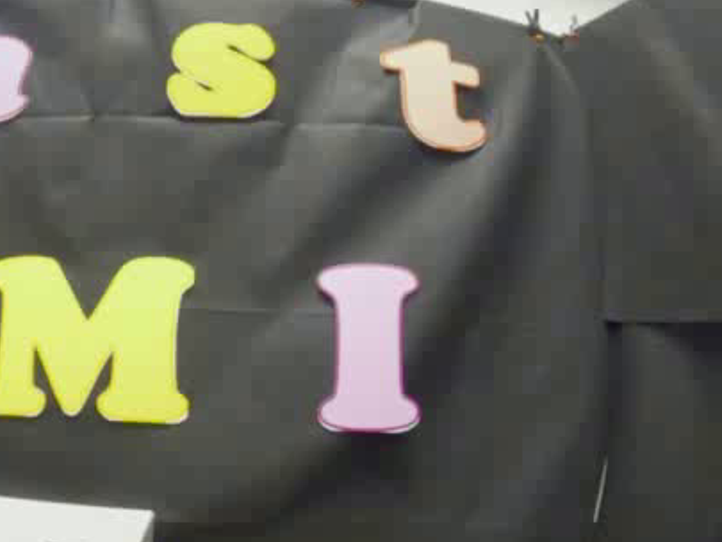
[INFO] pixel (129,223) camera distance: 35.1 in
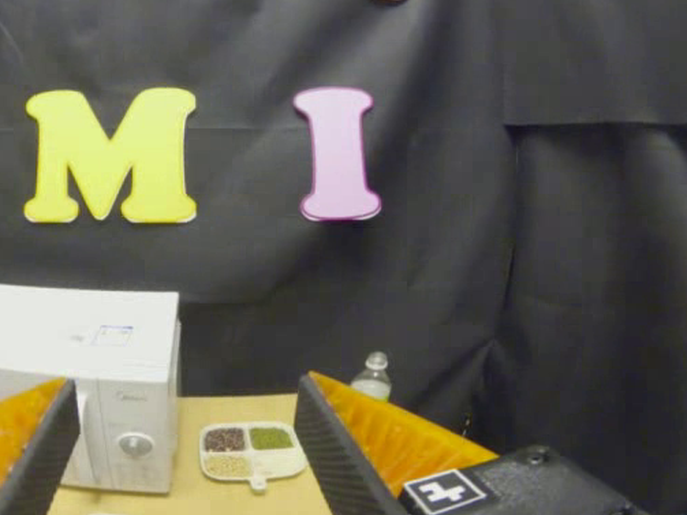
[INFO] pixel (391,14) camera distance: 33.4 in
